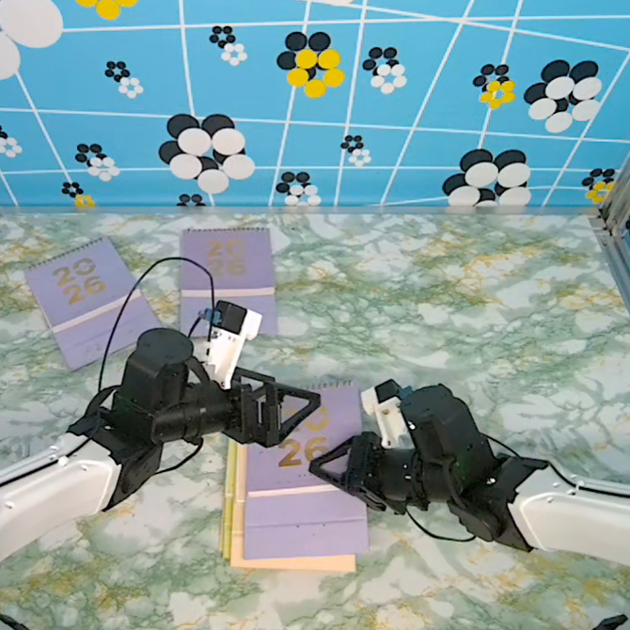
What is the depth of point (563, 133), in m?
1.135
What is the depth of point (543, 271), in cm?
114.1
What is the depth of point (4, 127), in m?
1.135
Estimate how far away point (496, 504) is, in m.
0.640
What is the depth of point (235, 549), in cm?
84.2
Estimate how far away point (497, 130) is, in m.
1.133
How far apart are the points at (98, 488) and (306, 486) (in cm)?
33.6
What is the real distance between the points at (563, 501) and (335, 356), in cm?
47.7
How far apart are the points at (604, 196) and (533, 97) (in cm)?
28.3
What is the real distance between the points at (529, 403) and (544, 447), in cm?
6.6
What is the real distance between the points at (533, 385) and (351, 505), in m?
0.378
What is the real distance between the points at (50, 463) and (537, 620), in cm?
61.1
